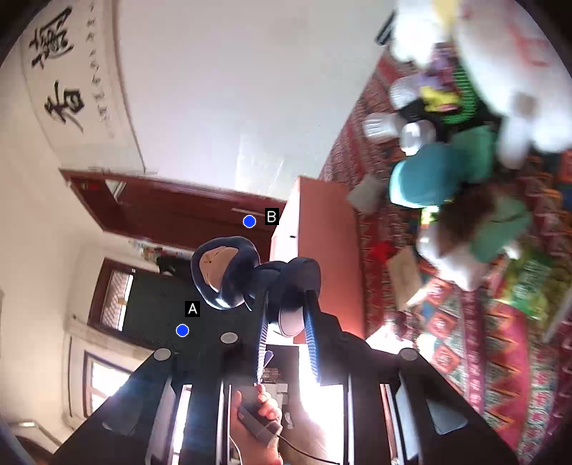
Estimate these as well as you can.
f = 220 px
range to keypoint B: 184.3 cm
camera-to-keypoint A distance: 191.9 cm
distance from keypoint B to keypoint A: 130.9 cm
